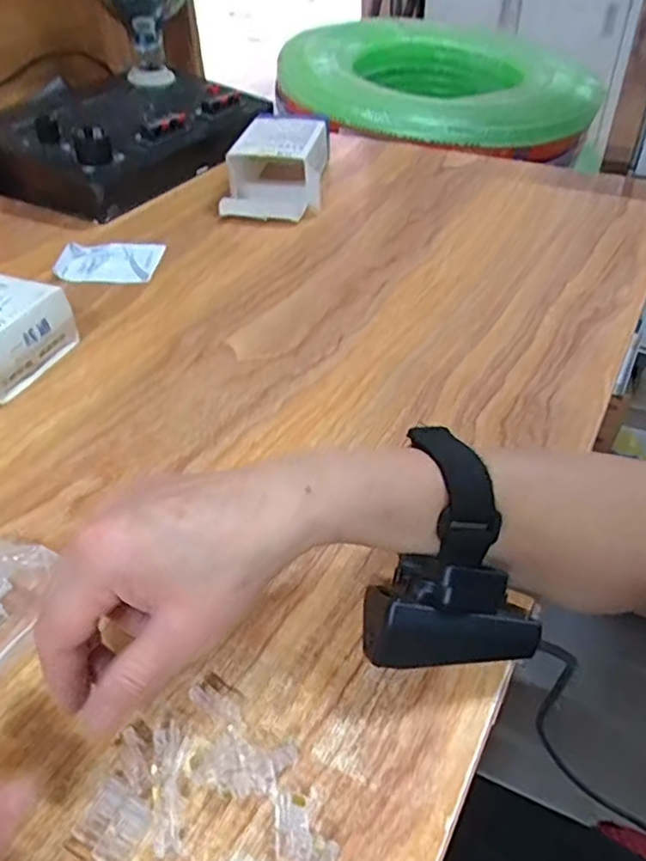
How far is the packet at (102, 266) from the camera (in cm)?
57.5
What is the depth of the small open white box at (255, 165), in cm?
67.8
